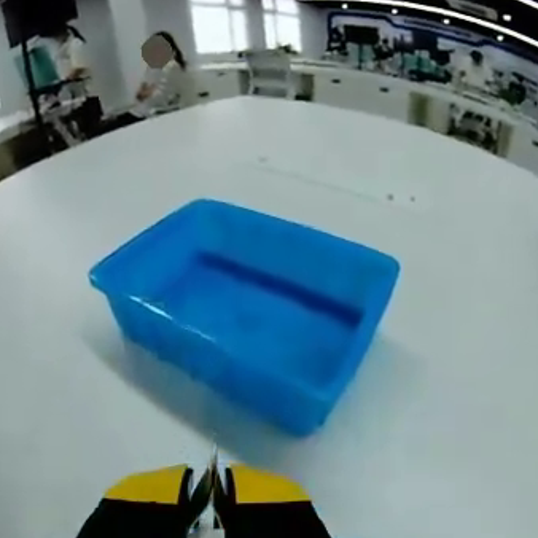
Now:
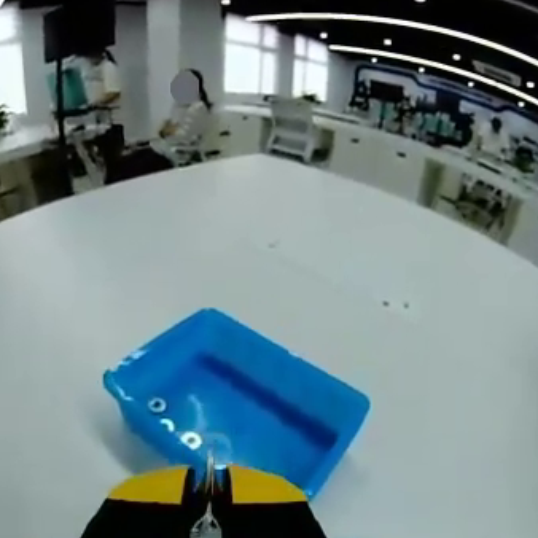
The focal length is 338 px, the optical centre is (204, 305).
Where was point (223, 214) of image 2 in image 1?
[209, 142]
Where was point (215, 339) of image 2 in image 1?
[214, 234]
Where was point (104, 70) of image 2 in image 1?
[71, 47]
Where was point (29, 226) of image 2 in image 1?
[13, 187]
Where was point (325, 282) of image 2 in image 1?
[323, 184]
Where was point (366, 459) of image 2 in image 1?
[404, 341]
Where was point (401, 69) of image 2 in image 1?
[374, 12]
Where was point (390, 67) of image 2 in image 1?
[362, 11]
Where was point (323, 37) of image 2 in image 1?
out of view
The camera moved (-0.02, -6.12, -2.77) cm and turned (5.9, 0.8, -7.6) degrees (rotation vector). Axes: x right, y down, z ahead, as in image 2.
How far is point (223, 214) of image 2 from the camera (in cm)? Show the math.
In image 1: (209, 142)
Lens distortion: too large to triangulate
Depth ≈ 61.7 cm
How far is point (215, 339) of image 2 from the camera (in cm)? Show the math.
In image 1: (214, 234)
Lens distortion: small
Without the rotation = (214, 234) rotated by (-5.9, -0.8, 7.6) degrees = (216, 271)
Disparity in y = 271 - 339 = -68 px
Pixels from centre = 271 - 305 = -34 px
Depth = (focal length × move down - pixels from centre × move ahead) / disparity = (338 × (-6.12) - (-34) × (-2.77)) / (-68) = (-2068.56 - 94.18) / (-68) = -2162.74 / (-68) = 31.8 cm
